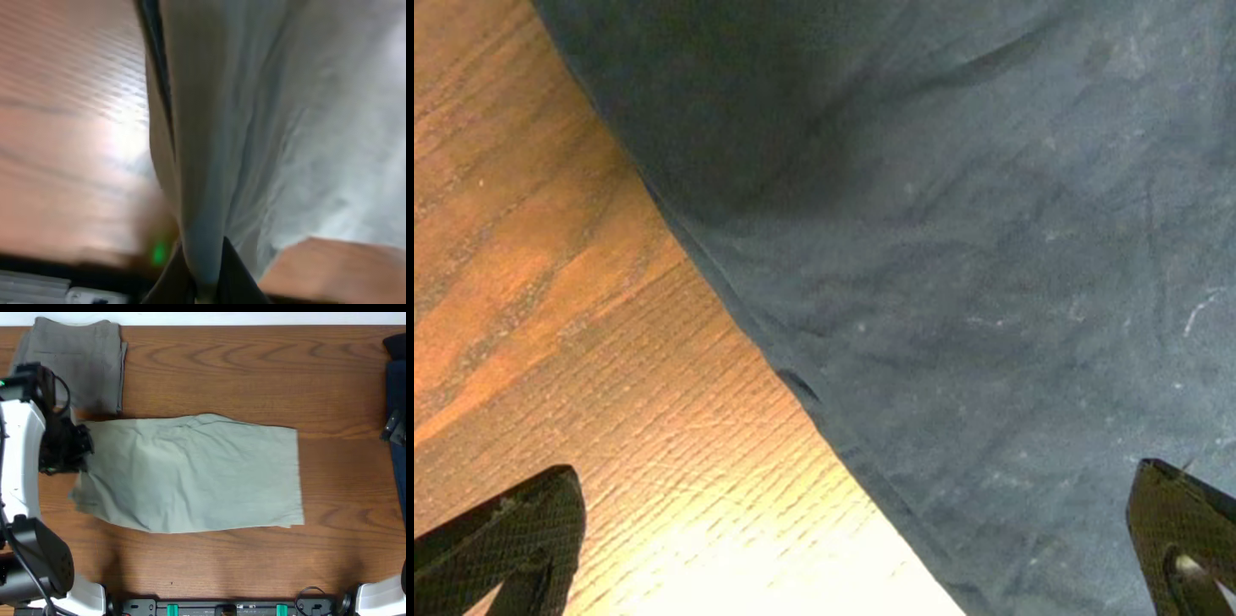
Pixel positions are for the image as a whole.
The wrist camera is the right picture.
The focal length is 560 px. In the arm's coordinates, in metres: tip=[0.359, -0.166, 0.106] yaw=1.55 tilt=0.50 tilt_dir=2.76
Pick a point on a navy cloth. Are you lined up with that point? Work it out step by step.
Navy cloth: at (1079, 257)
Going straight down, the gripper lands at: (794, 412)
Offset right in the image ≈ 0.107 m
Offset up in the image ≈ 0.058 m
Image right, in the arm's axes = (cos(yaw), sin(yaw)) = (cos(1.55), sin(1.55)) = (0.021, 1.000)
Image up, in the arm's axes = (-sin(yaw), cos(yaw)) = (-1.000, 0.021)
Move = offset right * image right + offset up * image up = 0.107 * (0.021, 1.000) + 0.058 * (-1.000, 0.021) = (-0.056, 0.108) m
Target = tip + move = (0.359, -0.166) + (-0.056, 0.108) = (0.303, -0.058) m
Distance to move = sqrt((-0.056)^2 + 0.108^2) = 0.122 m
Lined up (within 0.02 m)? 0.122 >= 0.02, so no
